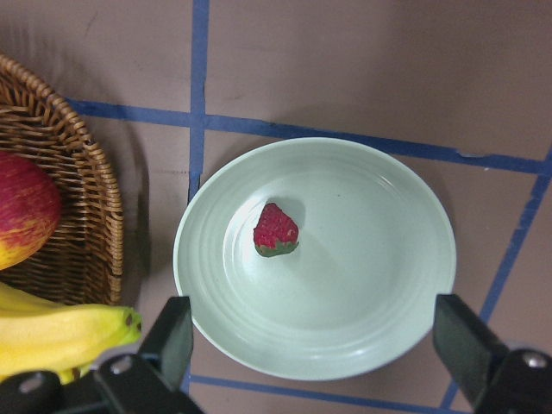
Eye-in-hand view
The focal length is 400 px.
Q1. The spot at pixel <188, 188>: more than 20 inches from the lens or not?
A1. No.

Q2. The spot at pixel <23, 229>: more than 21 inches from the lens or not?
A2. No.

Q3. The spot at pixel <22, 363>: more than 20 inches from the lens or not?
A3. No.

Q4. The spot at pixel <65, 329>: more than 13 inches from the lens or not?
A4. No.

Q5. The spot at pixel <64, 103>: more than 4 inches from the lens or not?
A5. Yes.

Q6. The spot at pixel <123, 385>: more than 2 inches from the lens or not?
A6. Yes.

